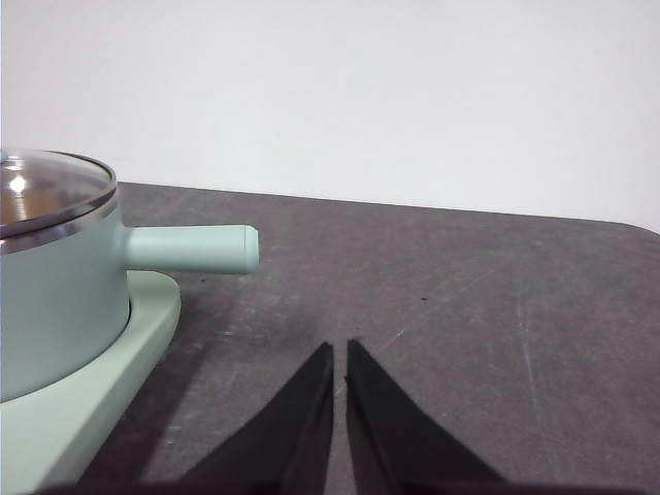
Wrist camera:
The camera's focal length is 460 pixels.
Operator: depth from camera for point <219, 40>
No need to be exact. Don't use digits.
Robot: Six hundred fifty-four millimetres.
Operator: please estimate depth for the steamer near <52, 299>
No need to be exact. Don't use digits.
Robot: Two hundred thirty-seven millimetres.
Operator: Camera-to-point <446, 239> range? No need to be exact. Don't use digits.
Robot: Six hundred twenty-six millimetres.
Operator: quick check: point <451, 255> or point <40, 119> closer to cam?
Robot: Point <451, 255>.
